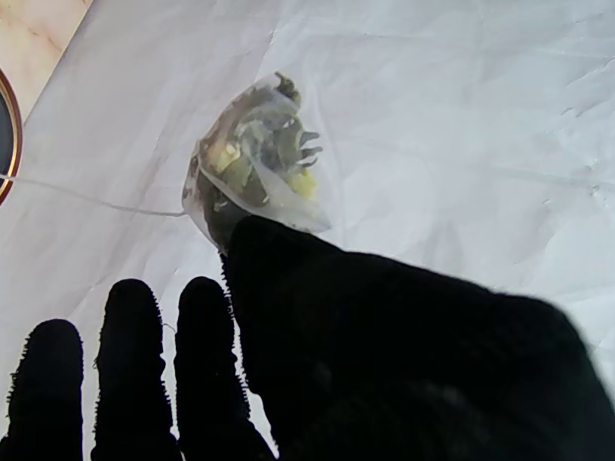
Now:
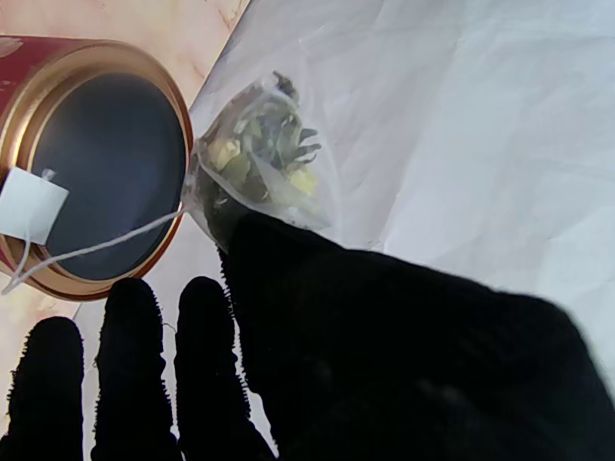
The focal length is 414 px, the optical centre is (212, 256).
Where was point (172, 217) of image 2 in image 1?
[3, 177]
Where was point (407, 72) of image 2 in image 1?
[235, 56]
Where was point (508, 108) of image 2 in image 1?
[306, 90]
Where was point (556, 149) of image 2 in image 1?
[334, 123]
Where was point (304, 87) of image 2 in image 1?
[153, 65]
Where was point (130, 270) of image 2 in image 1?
out of view
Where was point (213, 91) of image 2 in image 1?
[72, 64]
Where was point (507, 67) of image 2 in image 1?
[307, 56]
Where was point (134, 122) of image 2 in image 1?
out of view
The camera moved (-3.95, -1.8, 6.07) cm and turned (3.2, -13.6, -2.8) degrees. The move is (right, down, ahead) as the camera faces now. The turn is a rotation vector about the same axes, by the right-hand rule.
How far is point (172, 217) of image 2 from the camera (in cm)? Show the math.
In image 1: (3, 177)
Lens distortion: small
Without the rotation = (3, 177) rotated by (-3.2, 13.6, 2.8) degrees = (119, 199)
Shift in x = 119 - 172 = -53 px
Pixels from centre = 119 - 212 = -93 px
Depth = (focal length * move right - pixels from centre * move ahead) / shift = (414 * (-3.95) - (-93) * 6.07) / (-53) = (-1635.3 - (-564.51)) / (-53) = -1070.79 / (-53) = 20.2 cm
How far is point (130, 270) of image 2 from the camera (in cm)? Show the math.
In image 1: out of view, so can't triangulate
Depth by eye: about 18.3 cm
